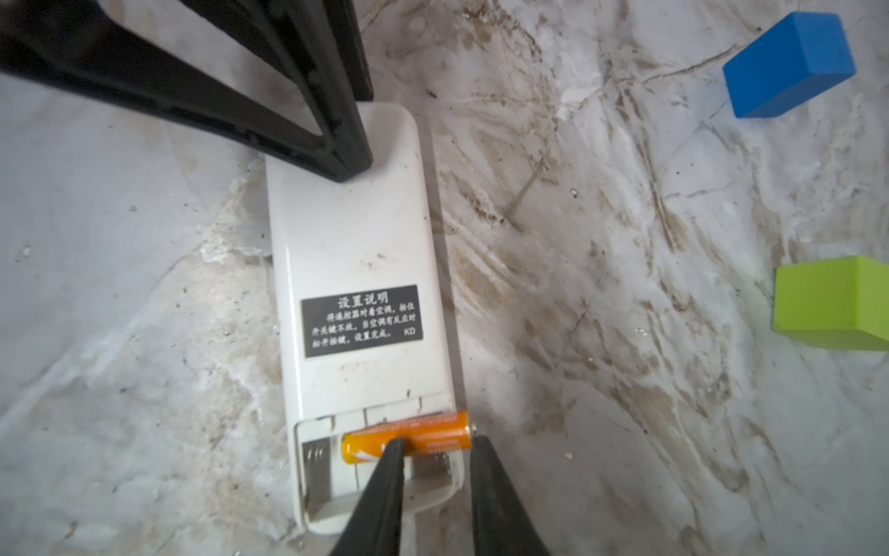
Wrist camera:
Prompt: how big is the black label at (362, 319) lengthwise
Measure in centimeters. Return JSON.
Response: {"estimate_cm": 3.6}

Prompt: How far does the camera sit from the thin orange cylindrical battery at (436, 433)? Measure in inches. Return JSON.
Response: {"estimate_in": 3.6}

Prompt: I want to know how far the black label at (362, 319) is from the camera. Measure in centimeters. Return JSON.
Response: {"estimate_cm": 9.9}

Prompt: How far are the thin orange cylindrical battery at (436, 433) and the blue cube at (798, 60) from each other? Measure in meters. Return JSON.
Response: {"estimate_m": 0.216}

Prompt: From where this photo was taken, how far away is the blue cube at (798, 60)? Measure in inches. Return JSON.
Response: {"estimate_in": 5.5}

